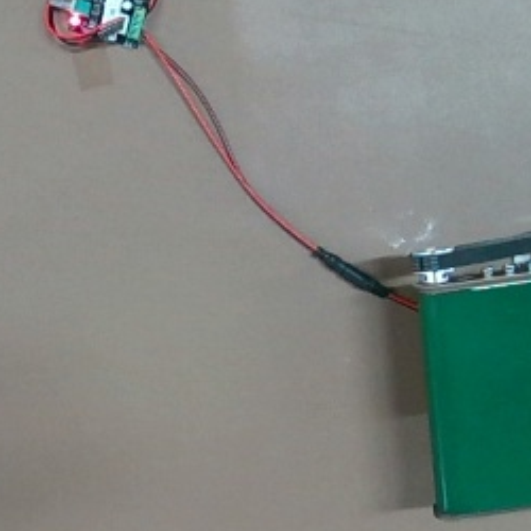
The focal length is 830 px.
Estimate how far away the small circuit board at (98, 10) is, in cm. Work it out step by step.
Actual span ~ 4.8 cm
Endpoints: (73, 4), (143, 23)
Span in pixels = sqrt((143 - 73)**2 + (23 - 4)**2) = 73 px
Depth = focal length * actual span / span in pixels = 830 * 4.8 / 73 = 54.6 cm
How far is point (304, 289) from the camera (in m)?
0.588
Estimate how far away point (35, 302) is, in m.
0.594
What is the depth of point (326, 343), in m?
0.594
